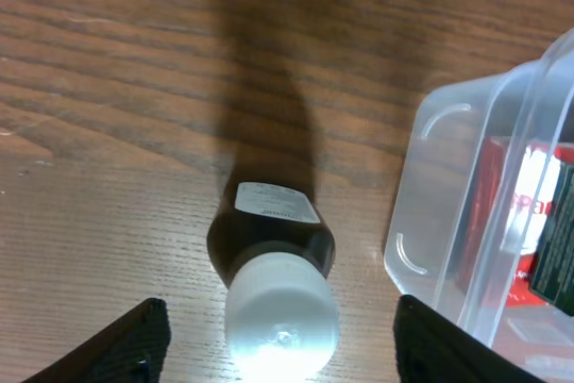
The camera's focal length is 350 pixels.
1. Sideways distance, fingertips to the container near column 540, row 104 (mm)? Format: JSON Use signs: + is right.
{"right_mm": 75}
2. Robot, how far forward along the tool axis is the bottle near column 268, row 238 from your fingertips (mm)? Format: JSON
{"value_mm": 31}
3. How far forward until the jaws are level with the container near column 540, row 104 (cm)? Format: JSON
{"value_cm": 2.5}
